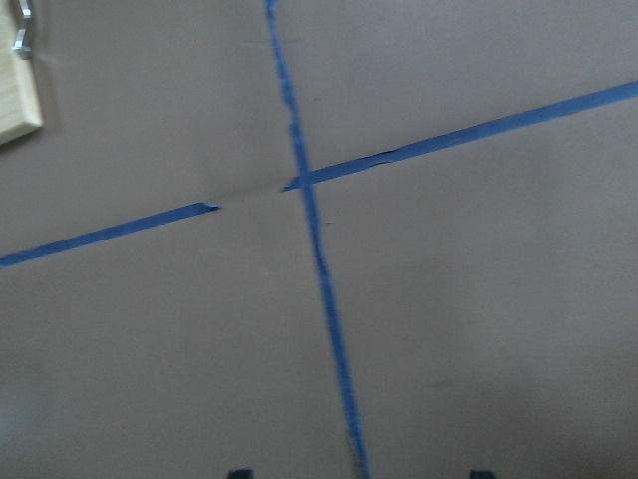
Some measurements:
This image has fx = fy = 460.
Q1. Using depth, how far is point x=448, y=402 from point x=314, y=269?
A) 0.137 meters
B) 0.095 meters
A1. A)

Q2. What depth would a depth sensor at the camera report for point x=448, y=402?
A) 0.163 meters
B) 0.079 meters
C) 0.335 meters
A2. C)

Q3. For the log: distance between point x=444, y=406 and point x=346, y=132?
A) 0.215 meters
B) 0.456 meters
A3. A)

Q4. Next, the distance between point x=541, y=311 and point x=491, y=187.
A) 0.150 meters
B) 0.058 meters
C) 0.093 meters
A4. C)

Q5. Range to point x=444, y=406?
A) 0.214 meters
B) 0.335 meters
C) 0.136 meters
A5. B)

